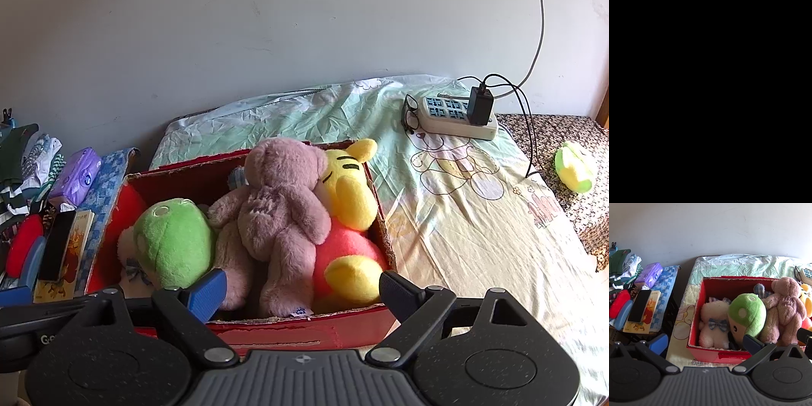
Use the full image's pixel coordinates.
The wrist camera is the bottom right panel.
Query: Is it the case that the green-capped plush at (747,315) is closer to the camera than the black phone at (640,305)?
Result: yes
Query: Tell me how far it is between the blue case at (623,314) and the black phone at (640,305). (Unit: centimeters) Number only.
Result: 8.9
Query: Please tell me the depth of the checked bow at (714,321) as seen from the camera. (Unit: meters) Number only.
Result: 0.241
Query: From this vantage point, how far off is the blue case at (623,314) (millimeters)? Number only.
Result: 391
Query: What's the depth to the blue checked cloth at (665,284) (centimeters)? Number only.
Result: 51.2
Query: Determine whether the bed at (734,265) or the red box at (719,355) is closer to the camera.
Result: red box
